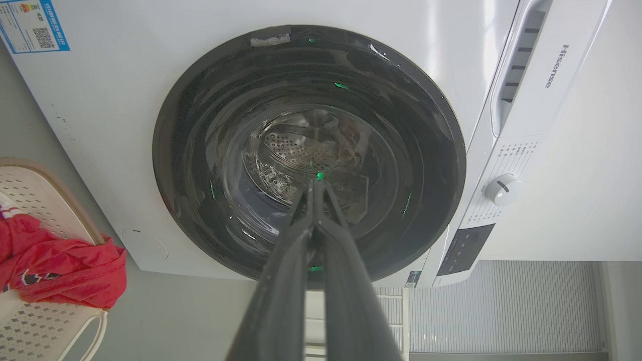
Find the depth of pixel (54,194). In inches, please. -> Seen from the camera, pixel (54,194) lies at a depth of 12.8 in.
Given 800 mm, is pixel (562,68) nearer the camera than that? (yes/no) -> yes
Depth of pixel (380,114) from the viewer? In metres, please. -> The range from the camera to pixel (380,114) is 0.347 m.
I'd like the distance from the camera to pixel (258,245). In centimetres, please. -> The range from the camera to pixel (258,245) is 49.5 cm.
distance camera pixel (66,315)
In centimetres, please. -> The z-distance from the camera to pixel (66,315) is 38.2 cm.
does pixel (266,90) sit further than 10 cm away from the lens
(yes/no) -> yes
